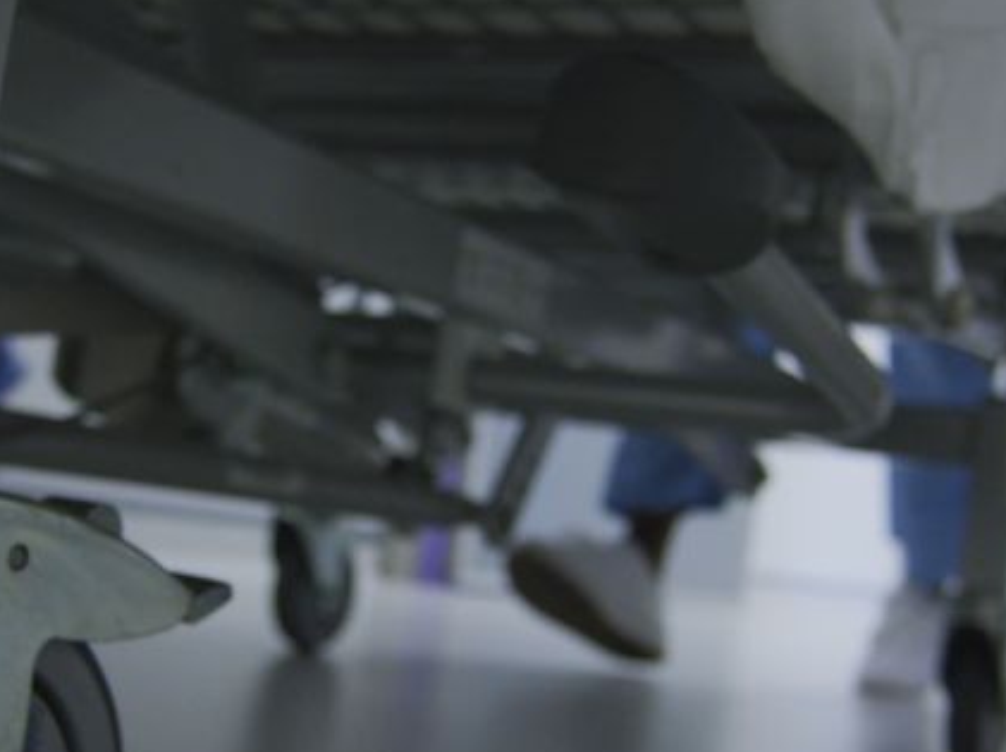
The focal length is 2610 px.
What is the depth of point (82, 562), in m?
0.875
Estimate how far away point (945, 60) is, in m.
1.125
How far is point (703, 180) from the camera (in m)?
1.123
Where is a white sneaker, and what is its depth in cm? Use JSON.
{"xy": [596, 593], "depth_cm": 246.6}
